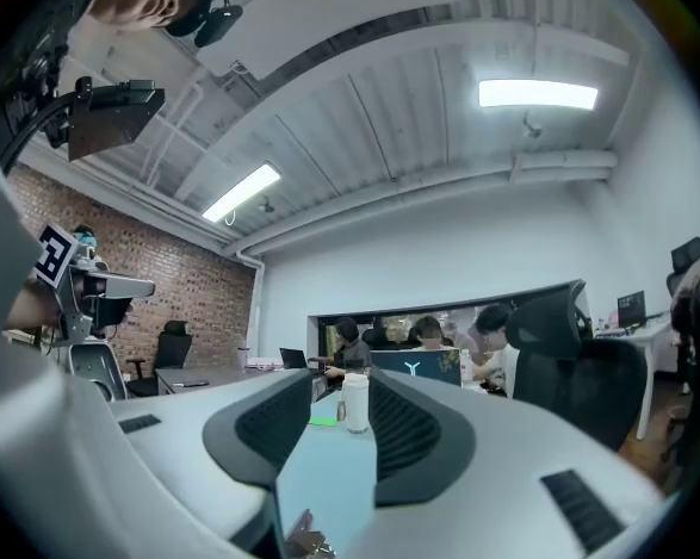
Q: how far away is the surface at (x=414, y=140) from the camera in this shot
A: The distance between the camera and the surface at (x=414, y=140) comes out to 4.5 ft.
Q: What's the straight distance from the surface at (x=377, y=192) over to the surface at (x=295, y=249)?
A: The surface at (x=377, y=192) and the surface at (x=295, y=249) are 5.1 ft apart.
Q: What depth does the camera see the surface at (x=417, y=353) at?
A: The z-distance from the camera to the surface at (x=417, y=353) is 2.0 ft.
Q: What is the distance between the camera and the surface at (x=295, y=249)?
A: Seen from the camera, the surface at (x=295, y=249) lies at a depth of 8.5 ft.
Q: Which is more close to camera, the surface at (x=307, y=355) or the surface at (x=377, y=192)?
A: Of the two, the surface at (x=307, y=355) and the surface at (x=377, y=192), the one nearest the camera is the surface at (x=377, y=192).
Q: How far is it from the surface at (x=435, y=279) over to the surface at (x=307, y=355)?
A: The direct distance between the surface at (x=435, y=279) and the surface at (x=307, y=355) works out to 5.6 ft.
